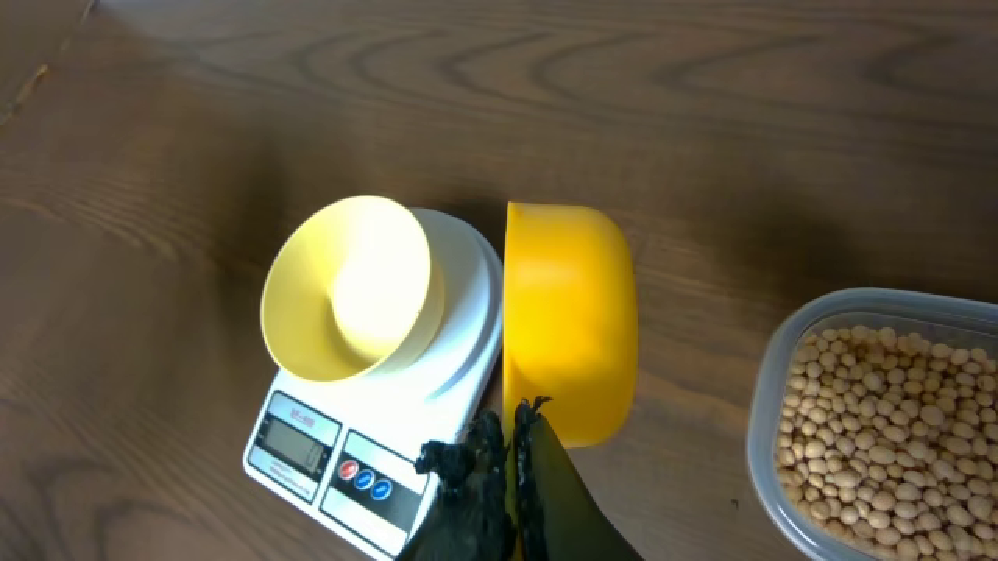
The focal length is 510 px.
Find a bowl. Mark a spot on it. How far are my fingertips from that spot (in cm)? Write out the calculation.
Where the fingertips would meet: pixel (493, 463), depth: about 9.5 cm
Bowl: pixel (351, 306), depth: about 34.3 cm
Ahead = object depth - fingertip depth = 34.3 - 9.5 = 24.8 cm
Right of the fingertips: about -9.6 cm
Down from the fingertips: about -1.6 cm
Distance = sqrt(ahead^2 + right^2 + down^2) = sqrt(24.8^2 + (-9.6)^2 + (-1.6)^2) = 26.6 cm
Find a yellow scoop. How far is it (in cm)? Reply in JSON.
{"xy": [569, 329], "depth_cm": 11.0}
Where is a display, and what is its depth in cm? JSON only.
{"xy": [286, 441], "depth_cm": 35.0}
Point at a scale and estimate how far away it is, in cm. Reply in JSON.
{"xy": [340, 433], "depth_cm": 33.6}
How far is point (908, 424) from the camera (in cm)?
21.4
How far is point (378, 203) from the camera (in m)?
0.316
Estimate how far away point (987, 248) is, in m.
0.272
